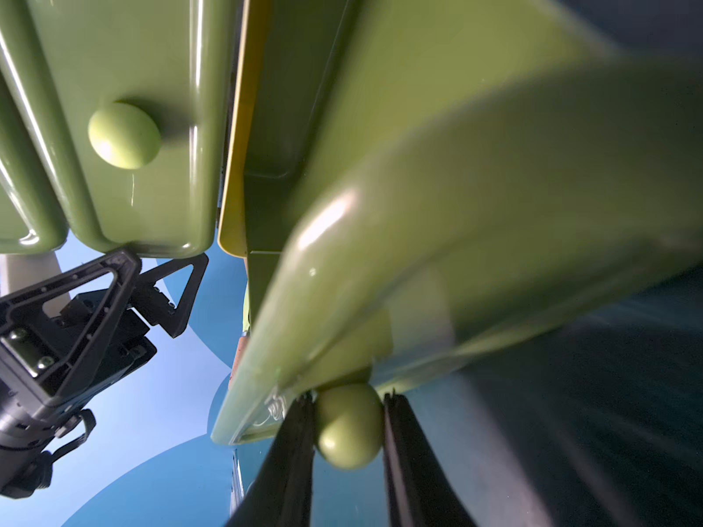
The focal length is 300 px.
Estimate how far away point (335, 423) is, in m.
0.080
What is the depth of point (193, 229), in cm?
18.1
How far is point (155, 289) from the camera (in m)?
0.270
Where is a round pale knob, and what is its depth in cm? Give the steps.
Position in the image: (124, 136)
Opposite edges: (102, 158), (146, 113)
Size in pixels = sqrt((146 - 102)^2 + (158 - 113)^2) = 63 px
Physical size ≈ 2.2 cm
Depth = focal length * physical size / size in pixels = 300 * 2.2 / 63 = 10.5 cm
